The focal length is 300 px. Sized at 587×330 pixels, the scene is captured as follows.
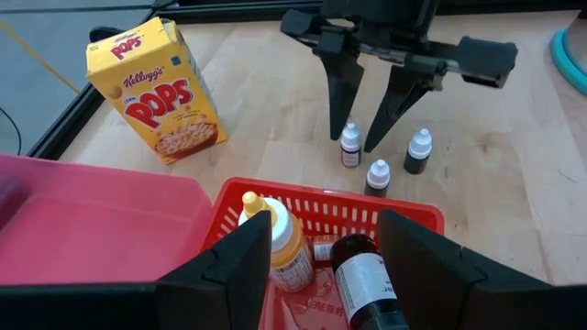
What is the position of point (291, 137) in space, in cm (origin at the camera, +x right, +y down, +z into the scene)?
(-0.5, -3.3, 31.2)

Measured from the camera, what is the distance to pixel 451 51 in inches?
7.84

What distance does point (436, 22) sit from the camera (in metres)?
0.381

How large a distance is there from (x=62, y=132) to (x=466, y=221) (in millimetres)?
438

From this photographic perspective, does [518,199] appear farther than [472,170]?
No

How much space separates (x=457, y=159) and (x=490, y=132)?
1.79 inches

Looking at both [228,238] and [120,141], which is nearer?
[228,238]

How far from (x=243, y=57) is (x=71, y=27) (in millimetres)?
2947

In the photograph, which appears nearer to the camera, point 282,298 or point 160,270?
point 282,298

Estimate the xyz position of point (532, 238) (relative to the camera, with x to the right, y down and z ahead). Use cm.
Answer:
(17.5, 5.2, 21.8)

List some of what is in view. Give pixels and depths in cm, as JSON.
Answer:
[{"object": "red slotted plastic basket", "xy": [427, 217], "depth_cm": 18.7}]

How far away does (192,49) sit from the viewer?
438 millimetres

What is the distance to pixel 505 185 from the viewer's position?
0.244m

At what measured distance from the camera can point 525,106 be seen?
285 mm

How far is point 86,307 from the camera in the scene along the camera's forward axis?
0.119ft

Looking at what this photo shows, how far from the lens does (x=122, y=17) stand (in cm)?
243.5

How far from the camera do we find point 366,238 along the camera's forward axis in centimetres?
20.5

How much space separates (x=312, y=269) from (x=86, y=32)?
3001mm
